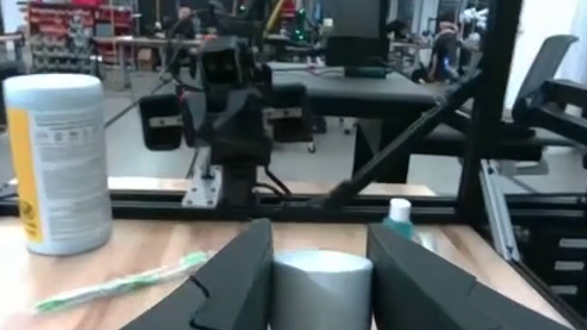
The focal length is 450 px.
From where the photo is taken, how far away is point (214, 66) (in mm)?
495

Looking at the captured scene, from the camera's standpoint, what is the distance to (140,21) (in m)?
5.26

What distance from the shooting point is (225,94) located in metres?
0.49

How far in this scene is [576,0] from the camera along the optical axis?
11.903ft

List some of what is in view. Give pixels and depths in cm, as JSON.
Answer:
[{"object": "small blue bottle", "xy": [319, 325], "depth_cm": 9.5}]

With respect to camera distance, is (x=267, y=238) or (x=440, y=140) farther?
(x=440, y=140)

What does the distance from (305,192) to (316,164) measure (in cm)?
266.7

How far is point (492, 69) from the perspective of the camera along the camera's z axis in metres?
0.64

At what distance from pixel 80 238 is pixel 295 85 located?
0.33 meters

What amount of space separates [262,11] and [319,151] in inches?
106.75

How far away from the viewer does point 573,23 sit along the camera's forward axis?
367.7cm

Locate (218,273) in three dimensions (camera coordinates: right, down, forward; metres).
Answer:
(-0.013, 0.018, 0.077)

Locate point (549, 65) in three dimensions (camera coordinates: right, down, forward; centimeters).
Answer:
(118.4, -46.3, 212.1)

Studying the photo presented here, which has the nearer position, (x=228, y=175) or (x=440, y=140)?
(x=228, y=175)

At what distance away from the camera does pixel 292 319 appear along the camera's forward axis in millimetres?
97

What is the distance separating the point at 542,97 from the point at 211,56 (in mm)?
694

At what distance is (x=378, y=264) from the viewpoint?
0.322 feet
